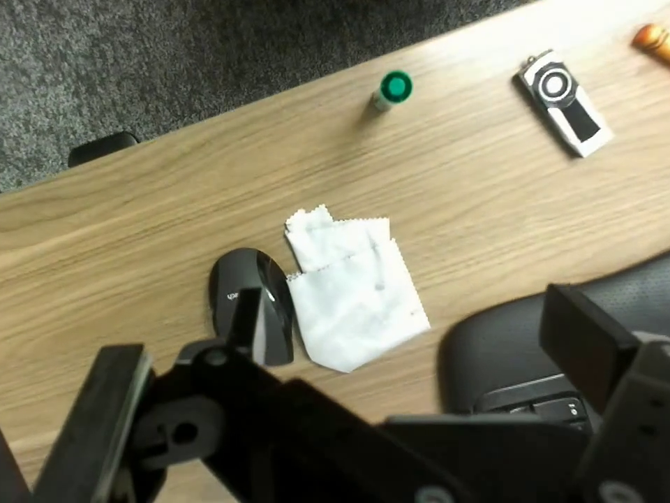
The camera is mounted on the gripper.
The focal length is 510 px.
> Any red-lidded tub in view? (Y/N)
N
> Find a black mouse. Give the pixel, then the depth in centimetres.
(232, 275), 42.1 centimeters
> In three-dimensional space, how far apart are the surface at (141, 157) and the green marker at (395, 88)? Give it in centimetres. Digits only.
22.4
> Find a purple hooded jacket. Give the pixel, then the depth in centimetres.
not in frame
